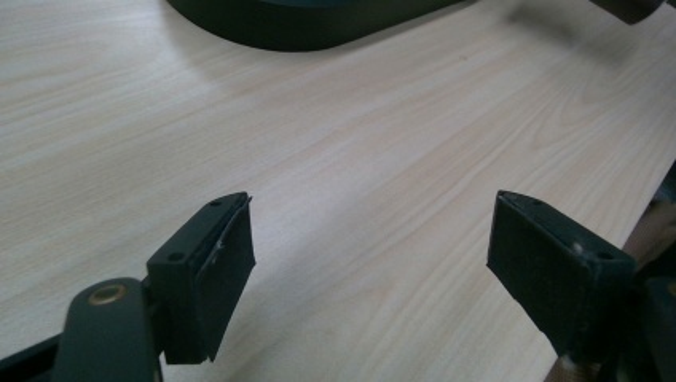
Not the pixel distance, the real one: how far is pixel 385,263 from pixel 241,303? I'd say 6.3 cm.
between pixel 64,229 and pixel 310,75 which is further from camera Pixel 310,75, I'd say.
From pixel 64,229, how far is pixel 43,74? About 8.3 cm apart.
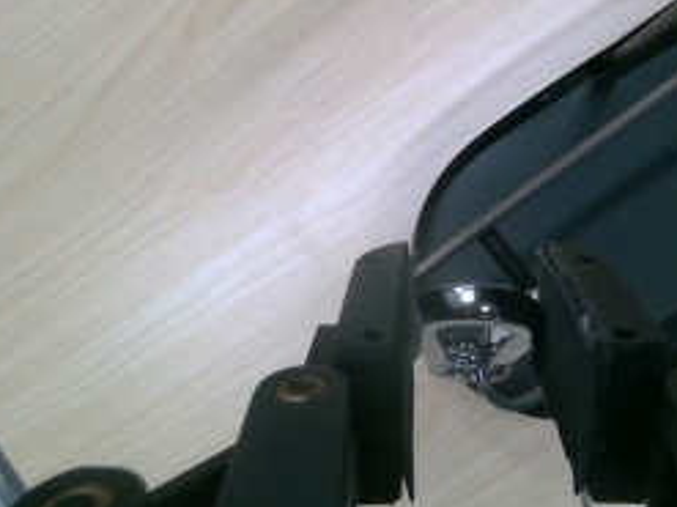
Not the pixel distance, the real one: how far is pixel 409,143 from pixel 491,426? I'd say 15.9 cm.
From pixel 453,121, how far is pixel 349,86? About 5.9 cm apart.
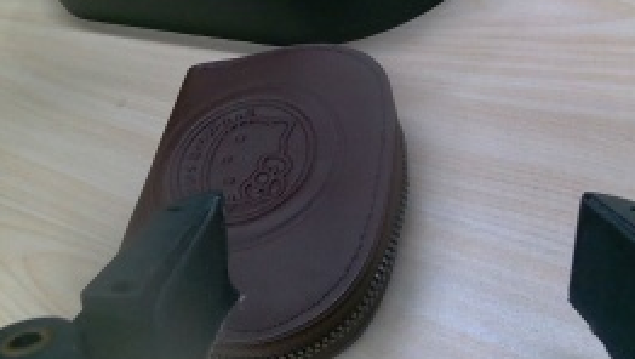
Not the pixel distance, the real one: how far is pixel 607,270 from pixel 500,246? I'd say 6.9 cm.
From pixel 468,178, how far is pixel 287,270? About 6.7 cm apart.
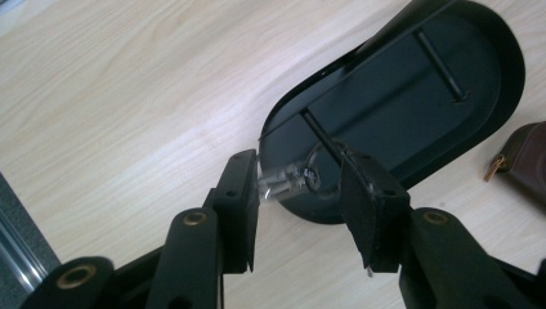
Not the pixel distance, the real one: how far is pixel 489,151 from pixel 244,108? I'd say 28.3 cm.
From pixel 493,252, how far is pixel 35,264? About 114.0 cm apart.
